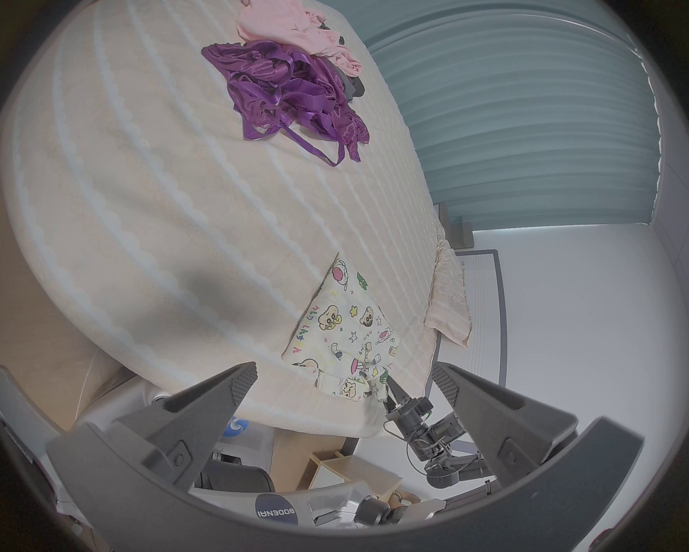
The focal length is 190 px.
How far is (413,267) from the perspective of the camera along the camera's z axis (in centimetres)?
74.2

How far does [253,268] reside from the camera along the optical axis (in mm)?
230

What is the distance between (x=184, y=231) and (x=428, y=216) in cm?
118.5

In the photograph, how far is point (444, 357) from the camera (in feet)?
3.348

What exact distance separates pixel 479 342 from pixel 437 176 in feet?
4.271

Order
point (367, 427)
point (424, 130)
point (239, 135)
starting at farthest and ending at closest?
point (424, 130), point (367, 427), point (239, 135)

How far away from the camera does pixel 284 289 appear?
0.878ft

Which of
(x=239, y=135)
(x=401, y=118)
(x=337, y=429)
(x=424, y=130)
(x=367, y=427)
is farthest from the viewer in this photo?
(x=424, y=130)

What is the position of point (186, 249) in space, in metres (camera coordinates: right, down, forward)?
(-0.171, -0.029, 0.165)

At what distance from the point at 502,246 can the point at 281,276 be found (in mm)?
1813

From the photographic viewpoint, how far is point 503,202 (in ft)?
4.100

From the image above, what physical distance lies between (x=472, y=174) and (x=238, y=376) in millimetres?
1784

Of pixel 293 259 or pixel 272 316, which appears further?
pixel 293 259

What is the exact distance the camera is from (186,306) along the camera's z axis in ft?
0.536

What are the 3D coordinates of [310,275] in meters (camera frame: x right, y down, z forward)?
(-0.056, -0.001, 0.308)

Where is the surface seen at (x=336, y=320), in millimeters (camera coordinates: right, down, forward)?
(-11, 73, 303)

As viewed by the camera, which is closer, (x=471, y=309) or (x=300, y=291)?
(x=300, y=291)

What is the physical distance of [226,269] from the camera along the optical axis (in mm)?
202

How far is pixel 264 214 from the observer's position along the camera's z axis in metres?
0.244

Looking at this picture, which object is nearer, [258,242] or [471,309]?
[258,242]

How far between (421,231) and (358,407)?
82.0 cm

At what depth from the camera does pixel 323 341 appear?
278 millimetres

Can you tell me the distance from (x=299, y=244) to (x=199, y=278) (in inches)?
6.17
